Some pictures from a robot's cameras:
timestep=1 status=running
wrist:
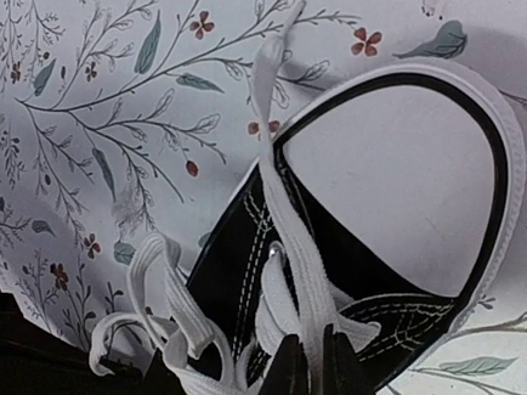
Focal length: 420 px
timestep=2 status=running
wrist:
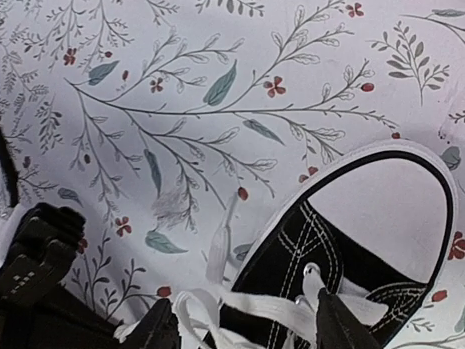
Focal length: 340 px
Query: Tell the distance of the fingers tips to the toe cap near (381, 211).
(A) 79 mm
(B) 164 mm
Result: (A) 79 mm
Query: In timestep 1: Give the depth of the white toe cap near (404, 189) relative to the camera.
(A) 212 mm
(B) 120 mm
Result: (B) 120 mm
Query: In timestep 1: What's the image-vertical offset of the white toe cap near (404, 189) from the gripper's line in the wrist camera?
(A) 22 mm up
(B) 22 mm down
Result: (A) 22 mm up
